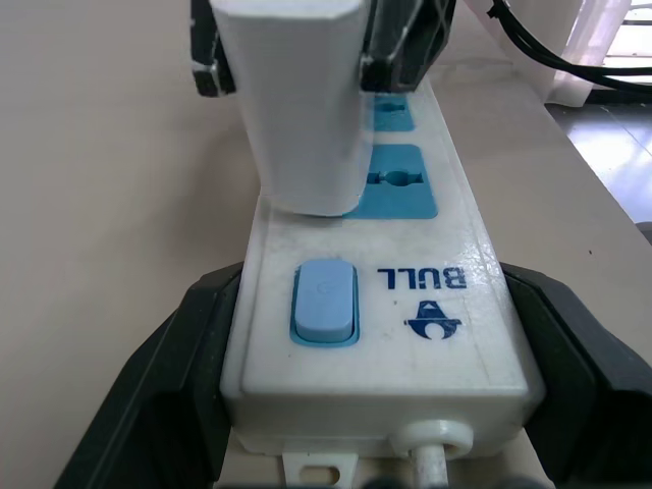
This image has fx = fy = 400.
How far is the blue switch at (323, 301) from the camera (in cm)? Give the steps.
Actual span: about 1.2 cm
Opposite edges: (294, 300), (356, 304)
Span in the image = sqrt((356 - 294)^2 + (304 - 300)^2) = 62 px
Distance from the camera = focal length * actual span / span in the image = 400 * 1.2 / 62 = 7.7 cm
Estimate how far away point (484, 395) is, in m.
0.068
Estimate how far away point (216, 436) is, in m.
0.070
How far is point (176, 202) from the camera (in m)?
0.146
